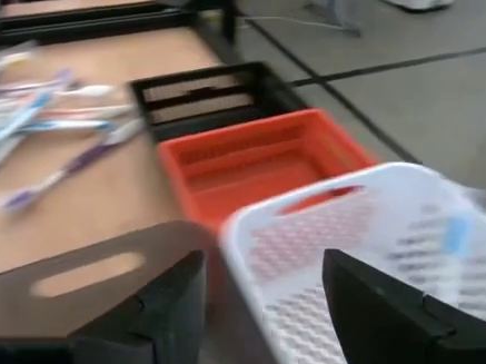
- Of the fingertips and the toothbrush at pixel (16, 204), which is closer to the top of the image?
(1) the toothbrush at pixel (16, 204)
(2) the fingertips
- (1)
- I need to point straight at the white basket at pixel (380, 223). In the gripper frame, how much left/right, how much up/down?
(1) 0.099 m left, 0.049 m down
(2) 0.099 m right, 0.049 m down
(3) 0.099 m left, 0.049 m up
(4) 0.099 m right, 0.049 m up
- (2)
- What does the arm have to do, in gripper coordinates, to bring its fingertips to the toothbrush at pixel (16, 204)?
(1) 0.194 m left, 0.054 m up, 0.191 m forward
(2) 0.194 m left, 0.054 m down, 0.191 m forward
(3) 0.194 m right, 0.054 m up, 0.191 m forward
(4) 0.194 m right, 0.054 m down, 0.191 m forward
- (2)
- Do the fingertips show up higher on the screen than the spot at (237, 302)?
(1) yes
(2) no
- (1)
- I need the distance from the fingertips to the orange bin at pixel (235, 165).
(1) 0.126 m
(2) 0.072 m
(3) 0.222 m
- (3)
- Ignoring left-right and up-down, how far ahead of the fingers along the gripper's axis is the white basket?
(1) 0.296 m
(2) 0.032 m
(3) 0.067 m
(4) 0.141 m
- (4)
